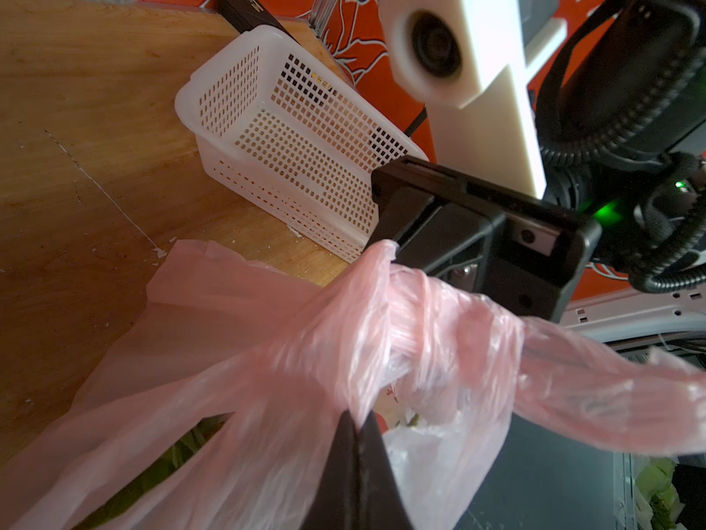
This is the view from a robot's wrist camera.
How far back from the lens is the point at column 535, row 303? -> It's roughly 12.3 centimeters from the lens.
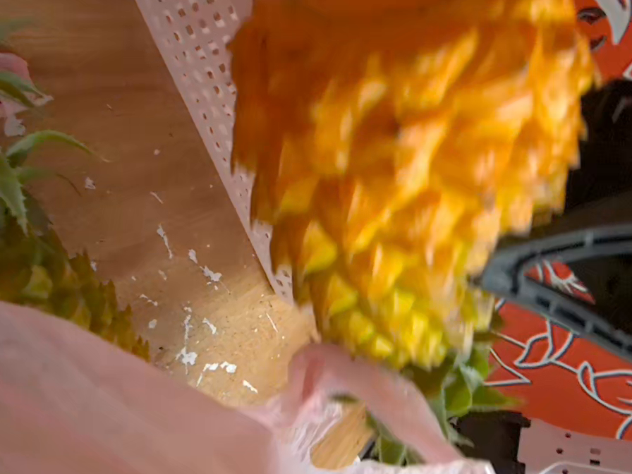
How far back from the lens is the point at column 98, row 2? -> It's roughly 27.3 centimeters from the lens.
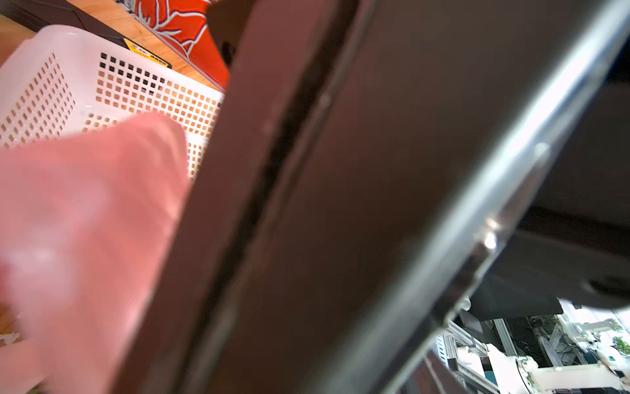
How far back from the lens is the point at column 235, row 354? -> It's roughly 5.1 centimeters from the lens.
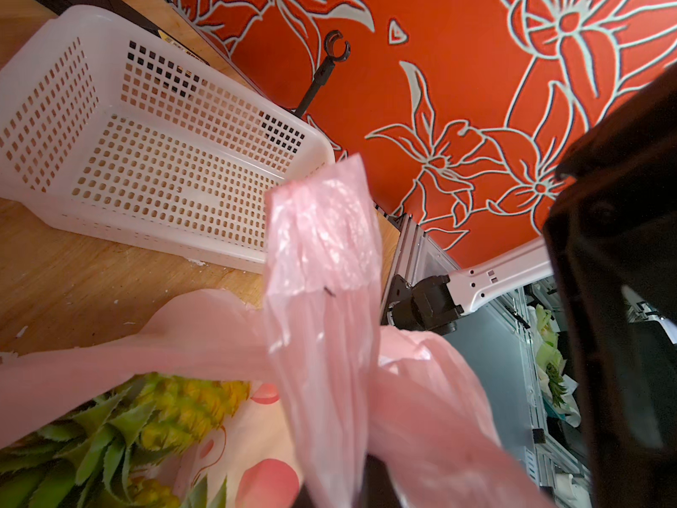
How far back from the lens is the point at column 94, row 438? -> It's roughly 19.3 centimeters from the lens.
